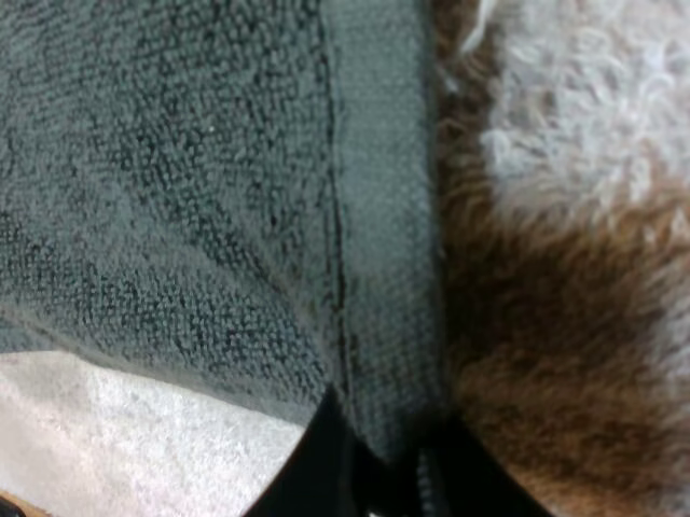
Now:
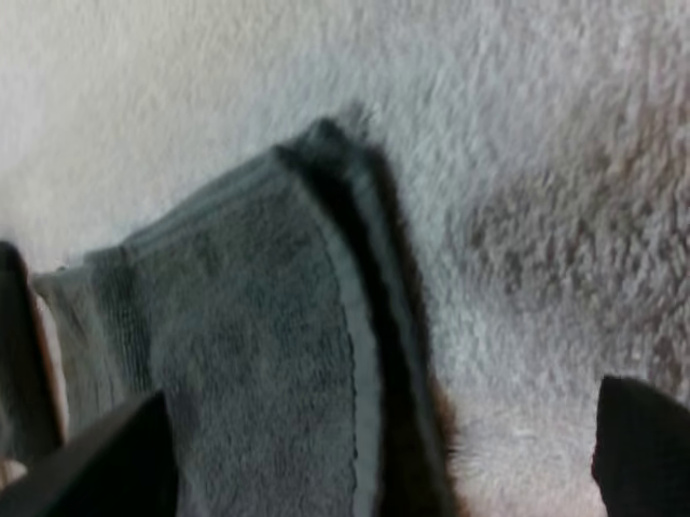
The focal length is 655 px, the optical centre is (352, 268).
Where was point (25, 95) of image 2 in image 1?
out of view
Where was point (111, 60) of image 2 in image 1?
out of view
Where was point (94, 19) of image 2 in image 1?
out of view
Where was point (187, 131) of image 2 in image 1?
out of view
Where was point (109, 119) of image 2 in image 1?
out of view
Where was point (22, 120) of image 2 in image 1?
out of view
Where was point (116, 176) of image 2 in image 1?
out of view
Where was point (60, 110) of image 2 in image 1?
out of view
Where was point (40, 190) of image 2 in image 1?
out of view
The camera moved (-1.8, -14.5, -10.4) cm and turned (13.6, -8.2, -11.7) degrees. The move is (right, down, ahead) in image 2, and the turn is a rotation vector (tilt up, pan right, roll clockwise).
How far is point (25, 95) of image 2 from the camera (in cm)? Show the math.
Same point in image 1: out of view, so can't triangulate
Depth by eye ≈ 39.7 cm
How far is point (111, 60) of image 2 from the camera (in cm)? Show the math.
Same point in image 1: out of view, so can't triangulate
Depth by eye ≈ 30.1 cm
